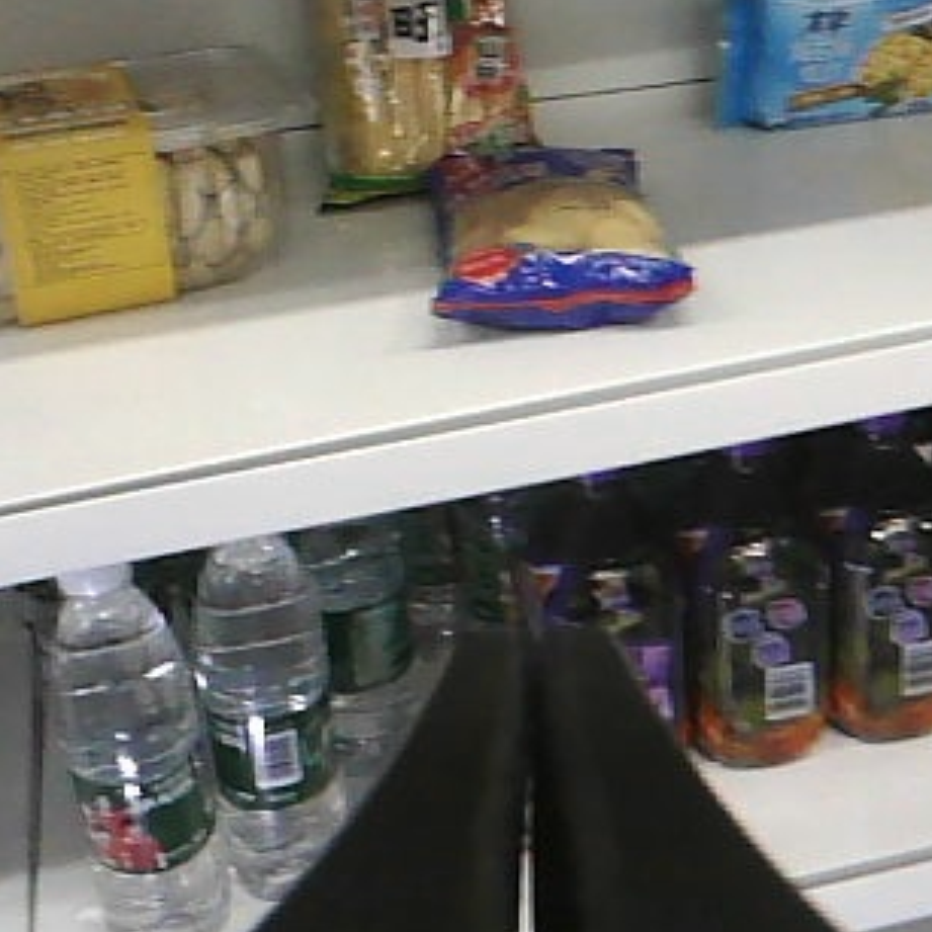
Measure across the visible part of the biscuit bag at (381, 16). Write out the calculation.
Physical size: about 10.9 cm
Endpoints: (312, 21), (509, 9)
Apparent size = sqrt((509 - 312)^2 + (21 - 9)^2) = 197 px
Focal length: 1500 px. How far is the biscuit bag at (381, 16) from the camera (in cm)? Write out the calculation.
Distance from the camera = focal length * physical size / apparent size = 1500 * 10.9 / 197 = 83.0 cm
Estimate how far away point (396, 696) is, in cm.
76.8
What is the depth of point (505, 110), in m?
0.792
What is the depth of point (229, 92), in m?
0.731
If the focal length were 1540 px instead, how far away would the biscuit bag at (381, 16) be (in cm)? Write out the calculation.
Distance from the camera = focal length * physical size / apparent size = 1540 * 10.9 / 197 = 85.2 cm
